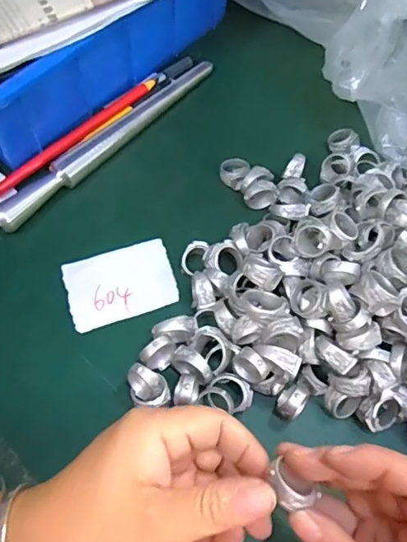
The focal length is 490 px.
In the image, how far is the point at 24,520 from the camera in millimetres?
211

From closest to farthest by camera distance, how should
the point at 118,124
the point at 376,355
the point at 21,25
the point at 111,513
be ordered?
the point at 111,513
the point at 376,355
the point at 21,25
the point at 118,124

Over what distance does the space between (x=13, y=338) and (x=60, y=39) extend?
210 millimetres

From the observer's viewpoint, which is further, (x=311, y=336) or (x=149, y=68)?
(x=149, y=68)

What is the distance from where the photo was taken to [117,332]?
13.28 inches

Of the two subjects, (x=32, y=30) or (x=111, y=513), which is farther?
(x=32, y=30)

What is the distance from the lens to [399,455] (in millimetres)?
208

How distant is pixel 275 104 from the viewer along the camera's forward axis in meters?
0.47

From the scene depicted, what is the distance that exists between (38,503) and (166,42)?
38.3cm

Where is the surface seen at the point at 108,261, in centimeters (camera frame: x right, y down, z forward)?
(-7.1, -0.7, 36.3)

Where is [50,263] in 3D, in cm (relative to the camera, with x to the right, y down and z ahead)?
(-11.4, -0.6, 36.3)

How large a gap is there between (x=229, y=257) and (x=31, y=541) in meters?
0.22

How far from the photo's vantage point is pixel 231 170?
1.279ft

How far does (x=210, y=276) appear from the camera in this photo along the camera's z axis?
34.3 centimetres

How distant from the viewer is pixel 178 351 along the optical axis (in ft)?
1.04

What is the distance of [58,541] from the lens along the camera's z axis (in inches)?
7.99

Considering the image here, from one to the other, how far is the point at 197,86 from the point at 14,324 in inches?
10.56

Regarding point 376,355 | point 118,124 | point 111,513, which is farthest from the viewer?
point 118,124

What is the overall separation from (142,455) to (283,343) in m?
0.13

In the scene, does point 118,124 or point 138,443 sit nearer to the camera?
point 138,443

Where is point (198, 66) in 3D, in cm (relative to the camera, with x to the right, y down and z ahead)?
(-0.5, -18.8, 45.1)

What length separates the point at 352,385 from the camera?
0.976ft

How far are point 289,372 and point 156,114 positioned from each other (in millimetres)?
253
